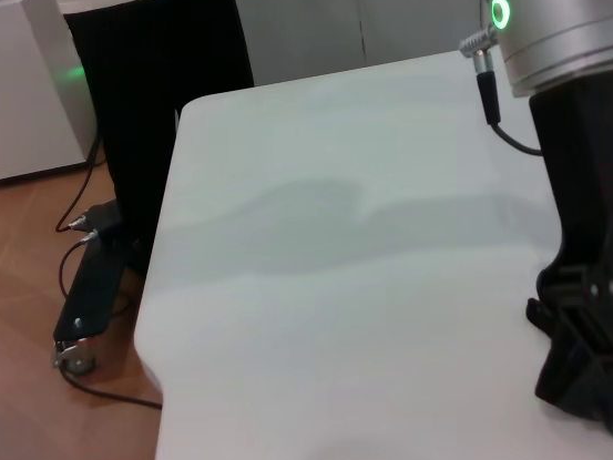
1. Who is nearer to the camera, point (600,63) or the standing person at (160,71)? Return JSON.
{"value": "point (600,63)"}
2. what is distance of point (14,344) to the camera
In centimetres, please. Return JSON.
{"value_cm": 153.0}
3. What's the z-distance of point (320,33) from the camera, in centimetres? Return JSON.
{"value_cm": 213.5}
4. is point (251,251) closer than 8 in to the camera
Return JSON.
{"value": false}
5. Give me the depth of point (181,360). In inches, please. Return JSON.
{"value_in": 15.3}
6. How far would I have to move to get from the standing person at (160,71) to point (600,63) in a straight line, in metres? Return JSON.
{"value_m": 1.157}
